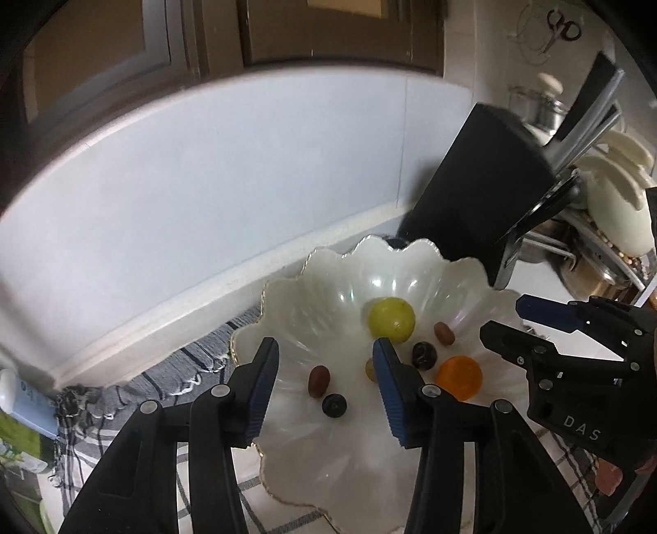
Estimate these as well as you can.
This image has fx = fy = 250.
pixel 424,244 depth from viewpoint:
27 centimetres
pixel 510,348 distance from lens:
11 centimetres
pixel 407,377 depth (from camera):
9 centimetres
lens-to-pixel 444,100 distance:
28 centimetres
pixel 126,207 distance from lens:
16 centimetres
pixel 398,256 range from camera:
27 centimetres
pixel 434,241 depth value:
30 centimetres
